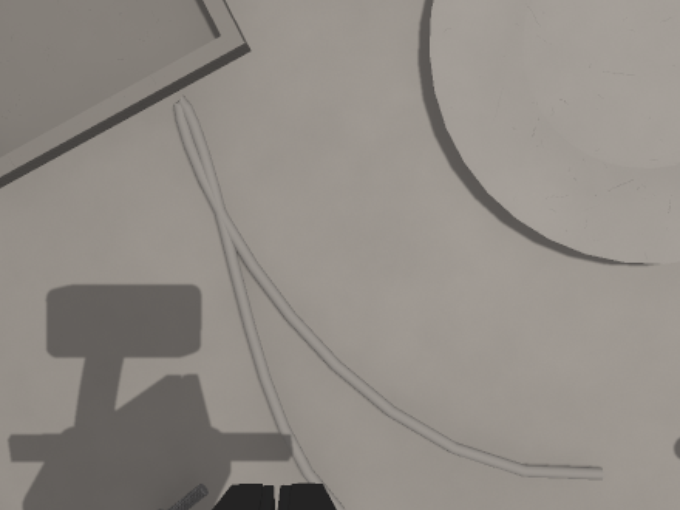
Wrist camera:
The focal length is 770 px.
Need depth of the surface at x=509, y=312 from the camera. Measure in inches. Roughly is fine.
The camera is 13 inches from the surface at x=509, y=312.
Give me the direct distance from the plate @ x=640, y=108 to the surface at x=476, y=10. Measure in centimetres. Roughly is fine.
Just about 8 centimetres.
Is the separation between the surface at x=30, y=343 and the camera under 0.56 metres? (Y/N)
Y
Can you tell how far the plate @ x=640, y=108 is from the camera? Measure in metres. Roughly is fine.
Somewhere near 0.33 metres.
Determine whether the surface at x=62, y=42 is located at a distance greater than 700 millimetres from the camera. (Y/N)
N
